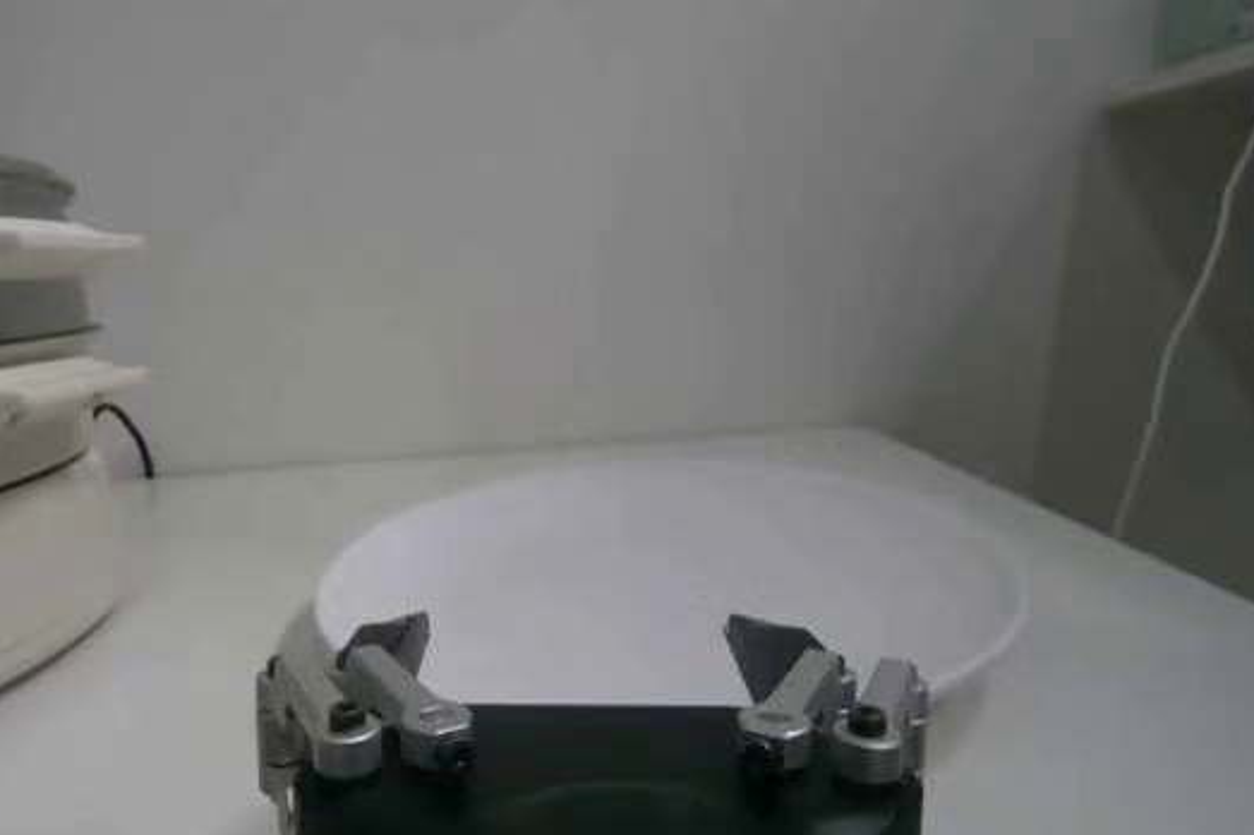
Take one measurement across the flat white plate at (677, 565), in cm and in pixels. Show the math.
Real size ≈ 29.2 cm
Edges: (322, 583), (1022, 583)
Size in pixels = 1022 - 322 = 700 px
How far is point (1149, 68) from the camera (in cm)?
68.3
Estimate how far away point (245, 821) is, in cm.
25.4
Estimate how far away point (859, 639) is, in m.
0.34
